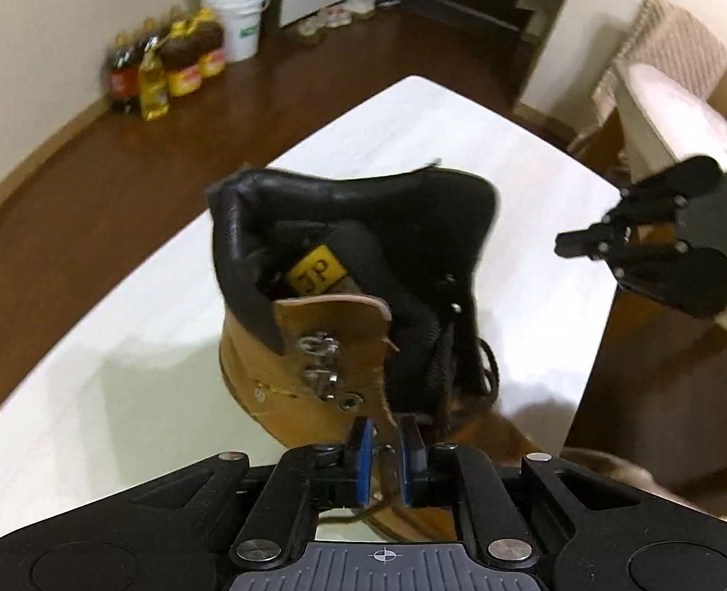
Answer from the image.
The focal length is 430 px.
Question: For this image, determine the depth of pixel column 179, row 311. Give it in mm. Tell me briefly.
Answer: It's 334 mm away.

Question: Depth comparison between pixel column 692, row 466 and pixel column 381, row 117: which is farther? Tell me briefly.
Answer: pixel column 692, row 466

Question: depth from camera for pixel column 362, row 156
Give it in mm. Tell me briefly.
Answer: I'd say 493 mm.

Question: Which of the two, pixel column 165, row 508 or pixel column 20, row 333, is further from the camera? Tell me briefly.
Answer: Pixel column 20, row 333.

